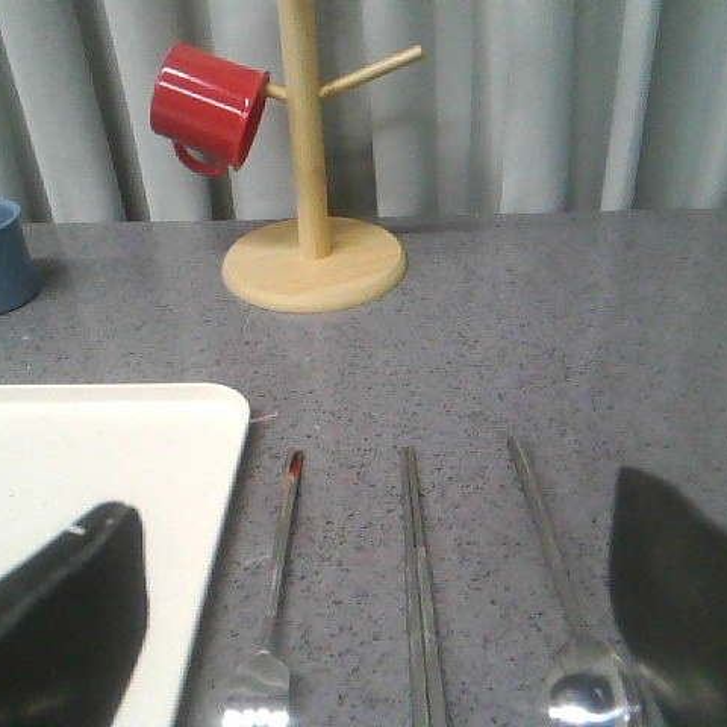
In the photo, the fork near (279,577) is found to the left of the gripper.
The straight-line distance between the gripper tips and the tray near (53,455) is 358 millimeters.
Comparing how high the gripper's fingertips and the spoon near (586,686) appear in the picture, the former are higher.
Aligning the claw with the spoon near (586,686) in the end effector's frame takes 83 millimeters right and 162 millimeters down.
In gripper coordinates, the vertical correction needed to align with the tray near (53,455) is 136 millimeters down.
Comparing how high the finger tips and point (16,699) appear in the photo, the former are higher.
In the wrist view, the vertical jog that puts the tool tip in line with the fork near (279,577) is 153 millimeters down.
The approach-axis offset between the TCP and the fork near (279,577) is 190 millimeters.
